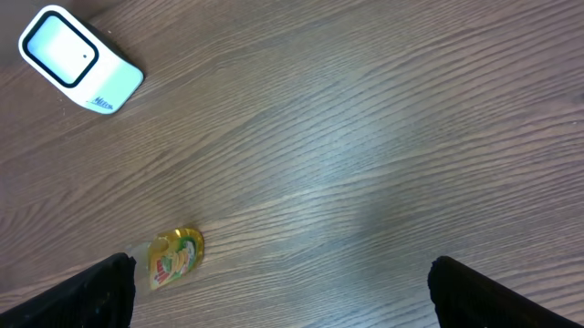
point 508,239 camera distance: 335 mm
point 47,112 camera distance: 486 mm
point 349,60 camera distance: 384 mm
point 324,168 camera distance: 384 mm
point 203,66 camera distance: 428 mm
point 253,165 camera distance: 405 mm
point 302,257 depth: 385 mm
